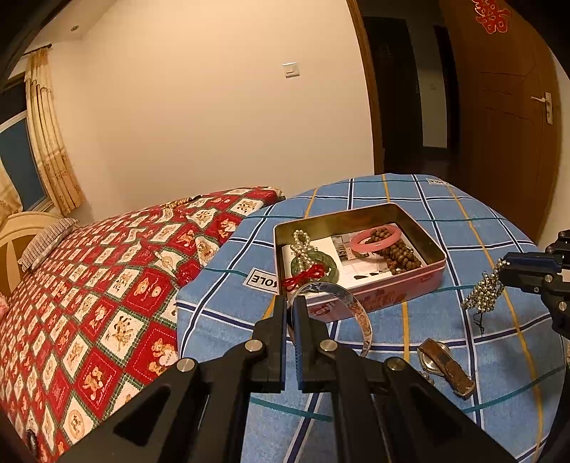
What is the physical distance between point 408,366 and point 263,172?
1523 millimetres

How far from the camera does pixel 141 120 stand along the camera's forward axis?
1.27 metres

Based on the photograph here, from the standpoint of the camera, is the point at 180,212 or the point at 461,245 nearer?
the point at 461,245

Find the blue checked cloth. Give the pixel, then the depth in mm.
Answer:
(463,213), 313 mm

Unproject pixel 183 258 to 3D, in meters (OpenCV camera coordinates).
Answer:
(-0.196, 0.025, 0.383)

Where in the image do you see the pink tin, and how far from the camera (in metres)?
(360, 256), 0.299 metres

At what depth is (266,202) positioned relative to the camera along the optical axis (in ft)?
1.84

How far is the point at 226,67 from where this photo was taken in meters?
1.03

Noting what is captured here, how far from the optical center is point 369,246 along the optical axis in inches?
10.63

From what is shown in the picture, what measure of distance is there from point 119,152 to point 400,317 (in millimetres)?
2318

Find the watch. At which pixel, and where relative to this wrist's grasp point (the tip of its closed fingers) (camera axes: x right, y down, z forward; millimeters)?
(445, 367), offset (143, 76, 6)

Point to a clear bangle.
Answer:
(351, 310)

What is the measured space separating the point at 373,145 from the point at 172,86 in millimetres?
1482

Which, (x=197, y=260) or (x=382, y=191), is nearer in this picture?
(x=197, y=260)

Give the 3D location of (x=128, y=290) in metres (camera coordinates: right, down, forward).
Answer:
(-0.297, 0.084, 0.325)

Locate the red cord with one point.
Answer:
[303, 278]

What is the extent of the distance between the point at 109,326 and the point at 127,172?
6.514 feet

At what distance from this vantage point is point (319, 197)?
449mm

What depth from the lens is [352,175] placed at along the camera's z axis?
1383 mm

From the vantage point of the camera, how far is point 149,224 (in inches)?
22.98

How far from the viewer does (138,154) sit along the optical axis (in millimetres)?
1470

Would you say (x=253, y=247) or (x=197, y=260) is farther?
(x=197, y=260)
